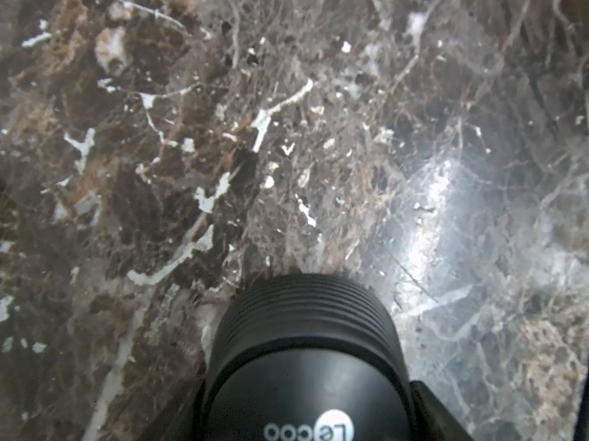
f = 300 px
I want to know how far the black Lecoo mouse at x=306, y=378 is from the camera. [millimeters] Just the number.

71

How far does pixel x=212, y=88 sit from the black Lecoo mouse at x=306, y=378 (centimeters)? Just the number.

9.3

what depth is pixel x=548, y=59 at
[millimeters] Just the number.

106

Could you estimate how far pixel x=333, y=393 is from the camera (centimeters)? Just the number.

7.0

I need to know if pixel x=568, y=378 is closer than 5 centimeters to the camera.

No

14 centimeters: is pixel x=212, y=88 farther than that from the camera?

No

